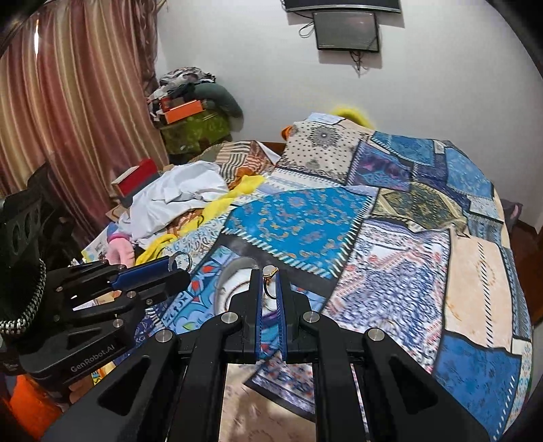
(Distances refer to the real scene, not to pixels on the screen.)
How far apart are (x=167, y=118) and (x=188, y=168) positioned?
0.675 m

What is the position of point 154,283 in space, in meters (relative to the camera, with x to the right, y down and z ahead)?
(-0.077, 0.040, 0.128)

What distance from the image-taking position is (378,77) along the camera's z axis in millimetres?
922

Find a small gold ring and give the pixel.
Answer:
(270, 271)

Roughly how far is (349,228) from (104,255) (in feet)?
2.896

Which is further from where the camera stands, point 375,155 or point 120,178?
point 120,178

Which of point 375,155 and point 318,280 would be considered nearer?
point 318,280

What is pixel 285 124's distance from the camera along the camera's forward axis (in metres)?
1.502

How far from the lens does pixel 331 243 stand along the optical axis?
12.40 inches

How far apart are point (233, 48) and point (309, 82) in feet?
2.201

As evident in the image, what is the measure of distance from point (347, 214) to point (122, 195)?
1.139 m

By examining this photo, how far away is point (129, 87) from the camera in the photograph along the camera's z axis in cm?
119.0

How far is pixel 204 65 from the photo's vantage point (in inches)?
54.57

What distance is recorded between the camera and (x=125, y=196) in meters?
0.968

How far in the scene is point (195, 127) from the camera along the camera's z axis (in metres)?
1.371

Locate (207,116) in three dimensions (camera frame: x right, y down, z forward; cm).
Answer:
(-43.9, -83.7, 142.9)

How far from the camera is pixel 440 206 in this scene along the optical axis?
355 millimetres

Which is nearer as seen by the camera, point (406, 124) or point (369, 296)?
point (369, 296)
